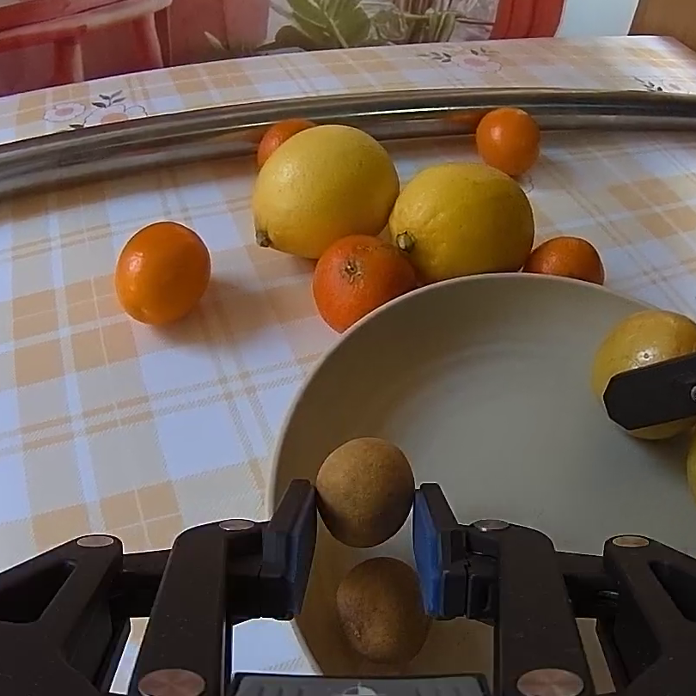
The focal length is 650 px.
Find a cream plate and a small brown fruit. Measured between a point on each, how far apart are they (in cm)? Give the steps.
Cream plate: at (474, 369), depth ≈ 23.6 cm
Small brown fruit: at (364, 482), depth ≈ 14.6 cm
Difference in the image plane ≈ 4.7 cm
Depth difference = 23.6 − 14.6 = 9.0 cm
Distance = √(difference in the image plane² + depth difference²) = √(4.7² + 9.0²) = 10.2 cm
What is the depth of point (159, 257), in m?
0.226
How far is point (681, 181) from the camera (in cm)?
36.8
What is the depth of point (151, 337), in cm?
24.0
